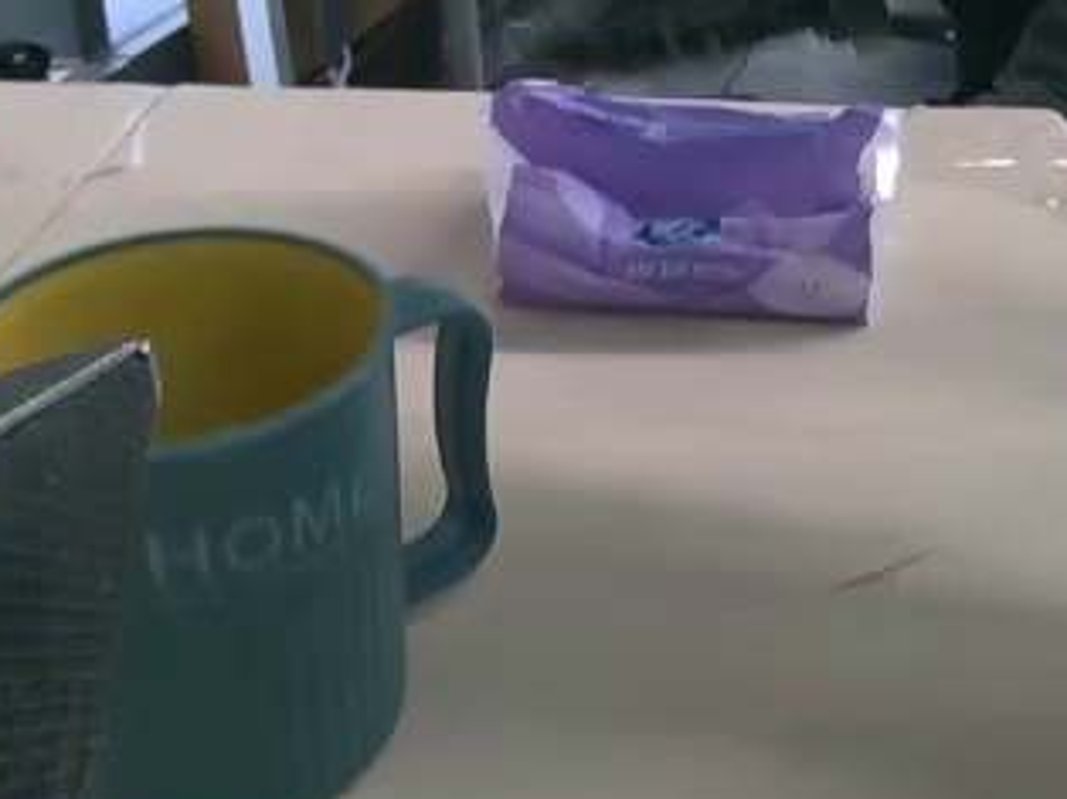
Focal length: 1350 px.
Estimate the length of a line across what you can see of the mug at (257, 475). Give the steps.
Physical span ≈ 11.3 cm
Edges: (169, 233), (364, 770)
Span in pixels = √((364 - 169)² + (770 - 233)²) = 571 px
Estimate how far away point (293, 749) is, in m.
0.25
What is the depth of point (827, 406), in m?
0.36
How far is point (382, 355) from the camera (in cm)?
23.4
